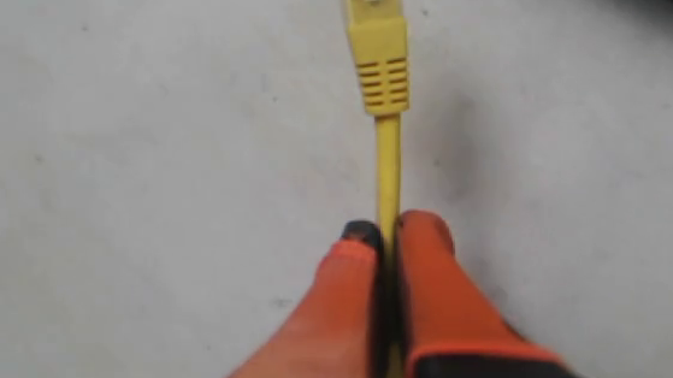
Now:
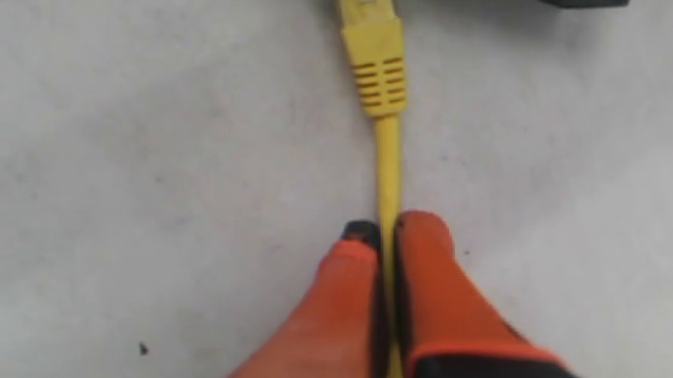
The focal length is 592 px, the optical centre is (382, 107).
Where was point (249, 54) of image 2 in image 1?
[484, 55]
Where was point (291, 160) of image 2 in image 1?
[534, 131]
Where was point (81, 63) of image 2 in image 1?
hidden
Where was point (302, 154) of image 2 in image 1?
[542, 124]
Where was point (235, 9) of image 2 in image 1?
[466, 24]
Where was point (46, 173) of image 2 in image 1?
[364, 172]
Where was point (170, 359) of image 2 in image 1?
hidden
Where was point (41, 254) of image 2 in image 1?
hidden
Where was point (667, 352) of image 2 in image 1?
out of view
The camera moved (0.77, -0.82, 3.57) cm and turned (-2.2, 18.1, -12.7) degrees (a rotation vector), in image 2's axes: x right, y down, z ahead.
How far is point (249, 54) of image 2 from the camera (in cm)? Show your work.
Match in image 1: (484, 55)
Lens distortion: small
Corrected for the turn = (484, 55) rotated by (2.2, -18.1, 12.7) degrees = (308, 35)
Parallax in x = 308 - 249 = 59 px
Pixels from centre = 308 - 382 = -74 px
Depth = (focal length * move right - pixels from centre * move ahead) / parallax = (592 * 0.77 - (-74) * 3.57) / 59 = (455.84 - (-264.18)) / 59 = 720.02 / 59 = 12.2 cm
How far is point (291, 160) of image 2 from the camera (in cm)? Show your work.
Match in image 1: (534, 131)
Lens distortion: small
Corrected for the turn = (534, 131) rotated by (2.2, -18.1, 12.7) degrees = (339, 119)
Parallax in x = 339 - 291 = 48 px
Pixels from centre = 339 - 382 = -43 px
Depth = (focal length * move right - pixels from centre * move ahead) / parallax = (592 * 0.77 - (-43) * 3.57) / 48 = (455.84 - (-153.51)) / 48 = 609.35 / 48 = 12.7 cm
